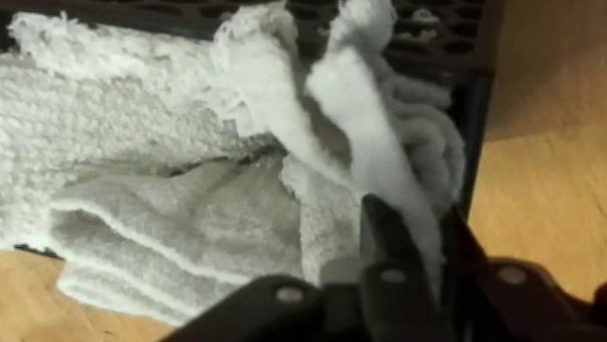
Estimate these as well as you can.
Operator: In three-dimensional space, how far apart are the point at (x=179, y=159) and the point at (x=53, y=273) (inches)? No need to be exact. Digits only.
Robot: 10
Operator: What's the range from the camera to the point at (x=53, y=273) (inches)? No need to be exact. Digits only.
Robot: 16
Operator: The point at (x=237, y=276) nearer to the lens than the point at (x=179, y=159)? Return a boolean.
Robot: true
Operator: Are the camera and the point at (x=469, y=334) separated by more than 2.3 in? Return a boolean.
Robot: true
